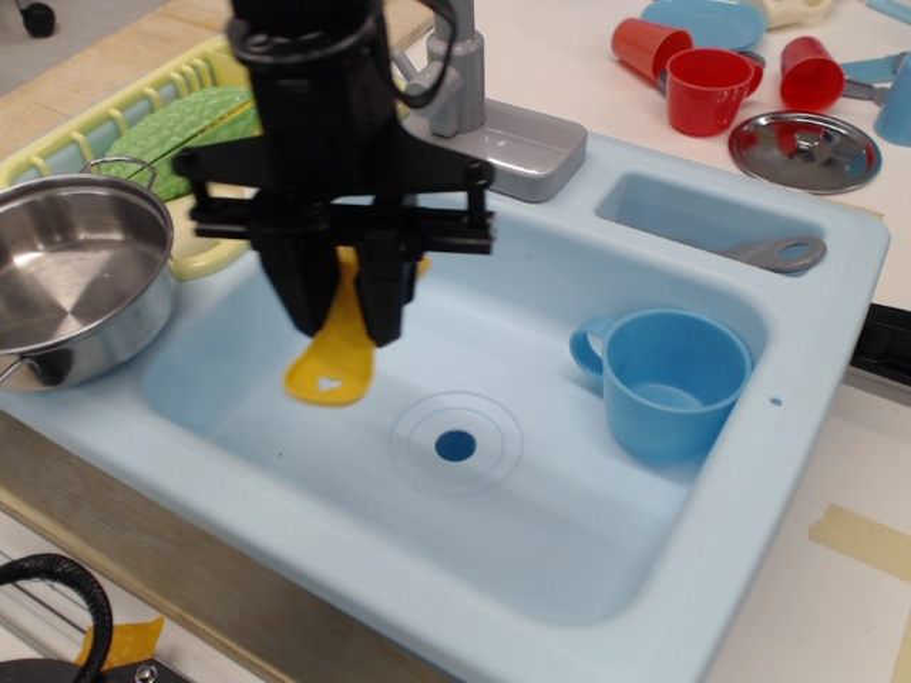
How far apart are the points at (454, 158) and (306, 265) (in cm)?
6.3
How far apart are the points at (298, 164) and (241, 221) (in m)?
0.039
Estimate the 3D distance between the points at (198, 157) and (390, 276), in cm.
7.2
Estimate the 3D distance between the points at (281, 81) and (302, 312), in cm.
8.5
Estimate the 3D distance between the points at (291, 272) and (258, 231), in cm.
1.8
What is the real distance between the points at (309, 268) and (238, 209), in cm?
3.0
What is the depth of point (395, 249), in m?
0.267
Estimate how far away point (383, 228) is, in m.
0.266
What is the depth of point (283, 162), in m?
0.256
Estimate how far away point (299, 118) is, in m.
0.244
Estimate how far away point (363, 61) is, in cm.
24.8
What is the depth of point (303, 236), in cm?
27.8
